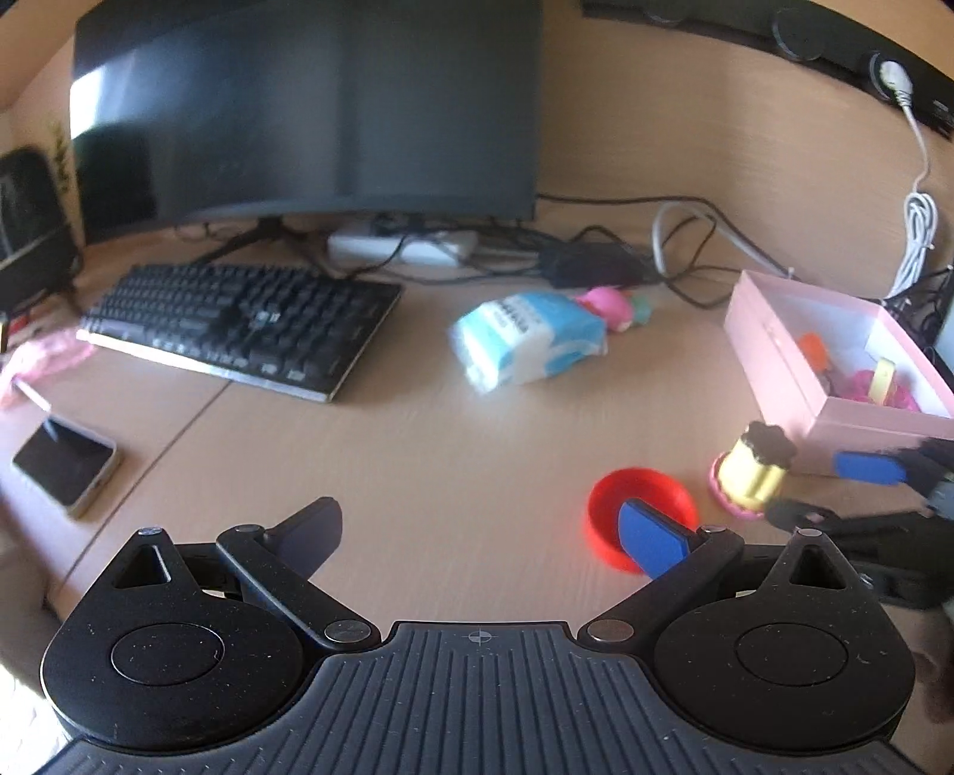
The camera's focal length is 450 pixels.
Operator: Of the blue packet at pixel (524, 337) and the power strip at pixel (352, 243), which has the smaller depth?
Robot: the blue packet
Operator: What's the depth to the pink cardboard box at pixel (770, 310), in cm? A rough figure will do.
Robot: 29 cm
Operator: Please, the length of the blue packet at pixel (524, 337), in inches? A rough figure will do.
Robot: 4 in
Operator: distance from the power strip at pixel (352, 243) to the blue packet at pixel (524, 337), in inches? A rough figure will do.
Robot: 12 in
